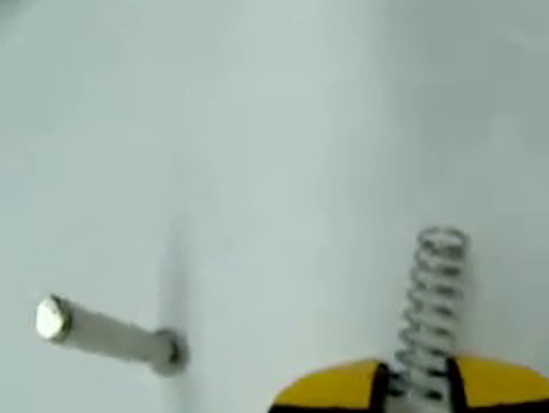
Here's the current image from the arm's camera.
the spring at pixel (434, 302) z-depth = 12 centimetres
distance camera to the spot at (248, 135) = 17 centimetres
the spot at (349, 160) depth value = 15 centimetres
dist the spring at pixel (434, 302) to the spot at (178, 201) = 10 centimetres
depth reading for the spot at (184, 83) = 20 centimetres
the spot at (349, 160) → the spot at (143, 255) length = 9 centimetres
